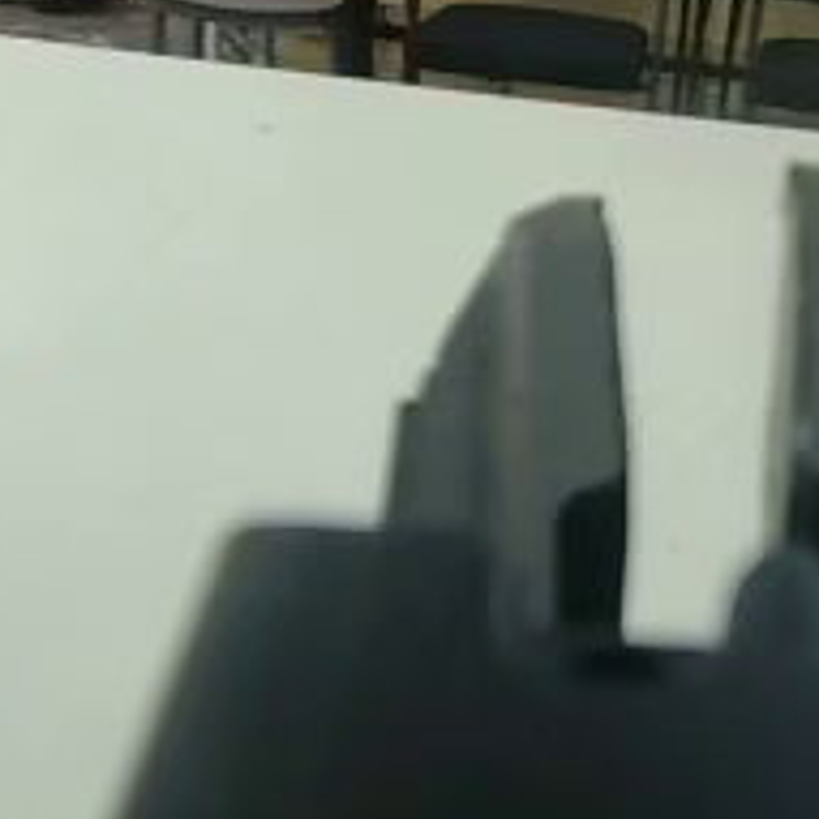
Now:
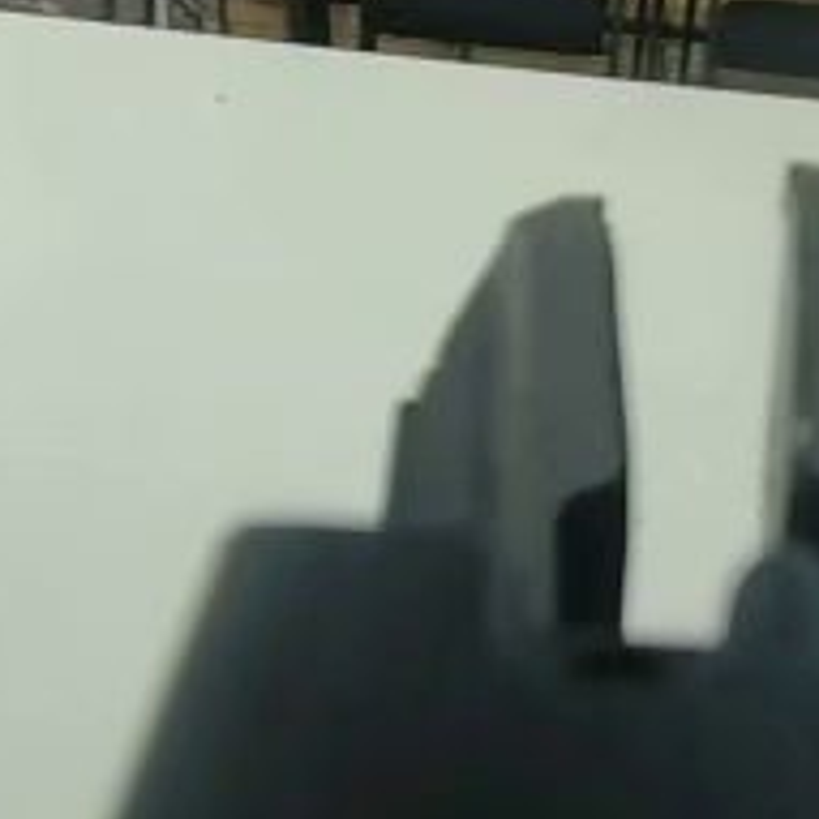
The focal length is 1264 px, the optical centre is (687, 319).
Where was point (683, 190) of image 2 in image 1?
[705, 214]
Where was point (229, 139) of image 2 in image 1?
[272, 168]
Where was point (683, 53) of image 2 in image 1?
[722, 91]
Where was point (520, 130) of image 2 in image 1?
[553, 160]
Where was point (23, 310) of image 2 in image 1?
[67, 332]
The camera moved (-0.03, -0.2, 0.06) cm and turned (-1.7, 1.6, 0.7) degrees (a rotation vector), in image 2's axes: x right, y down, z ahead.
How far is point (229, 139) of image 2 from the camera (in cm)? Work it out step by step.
Match in image 1: (272, 168)
Lens distortion: small
Corrected for the turn = (272, 168) rotated by (1.7, -1.6, -0.7) degrees = (229, 134)
Shift in y = 134 − 139 = -5 px, too small to triangulate
Depth by eye ≈ 50.0 cm
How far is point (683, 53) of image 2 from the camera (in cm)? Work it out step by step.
Match in image 1: (722, 91)
Lens distortion: small
Corrected for the turn = (722, 91) rotated by (1.7, -1.6, -0.7) degrees = (684, 52)
Shift in x = 684 − 683 = 1 px, too small to triangulate
Depth by eye ≈ 264.5 cm
